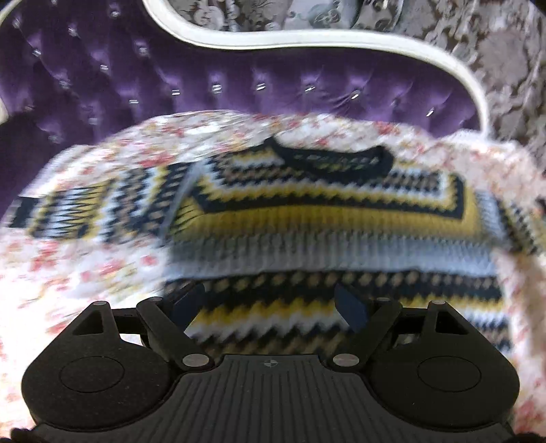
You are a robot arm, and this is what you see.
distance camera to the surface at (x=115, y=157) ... 36.4 cm
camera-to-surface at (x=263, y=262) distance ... 23.3 cm
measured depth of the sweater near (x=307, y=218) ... 27.0 cm
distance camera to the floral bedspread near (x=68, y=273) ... 20.6 cm
